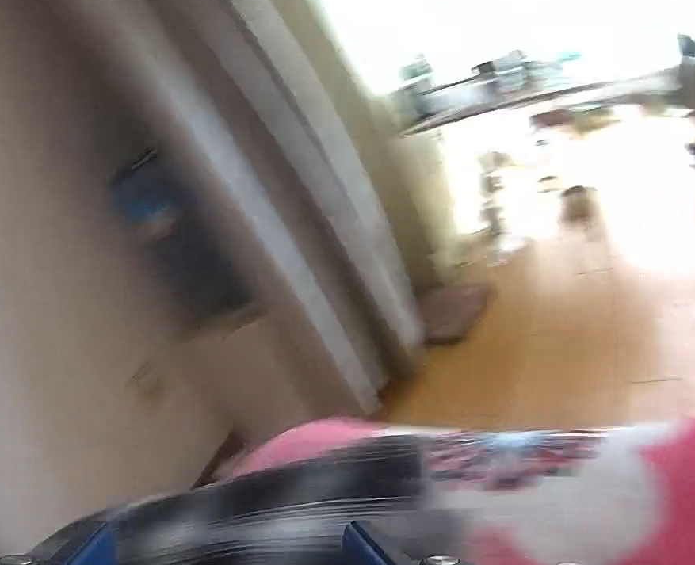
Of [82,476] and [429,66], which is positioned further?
[429,66]

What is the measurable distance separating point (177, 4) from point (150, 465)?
0.951m

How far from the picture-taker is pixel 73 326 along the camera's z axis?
105.7 centimetres

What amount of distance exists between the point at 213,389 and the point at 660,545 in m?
1.103

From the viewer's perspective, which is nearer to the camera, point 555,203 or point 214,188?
point 214,188

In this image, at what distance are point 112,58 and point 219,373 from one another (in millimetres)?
686

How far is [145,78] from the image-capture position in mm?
1018

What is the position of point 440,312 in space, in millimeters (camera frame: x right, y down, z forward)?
(255, 77, 1613)

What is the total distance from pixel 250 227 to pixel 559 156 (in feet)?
5.091

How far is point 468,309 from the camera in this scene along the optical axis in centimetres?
157.5

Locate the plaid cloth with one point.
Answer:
(257, 562)

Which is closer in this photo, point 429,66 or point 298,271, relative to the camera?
point 298,271

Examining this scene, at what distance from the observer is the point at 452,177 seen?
181.5 centimetres

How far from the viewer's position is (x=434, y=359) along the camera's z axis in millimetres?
1455

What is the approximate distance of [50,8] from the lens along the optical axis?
1085 mm

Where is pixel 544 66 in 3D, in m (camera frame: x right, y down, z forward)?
(0.552, -0.599, 1.479)

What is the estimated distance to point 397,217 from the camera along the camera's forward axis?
1573 millimetres

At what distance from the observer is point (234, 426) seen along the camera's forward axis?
128.6 cm
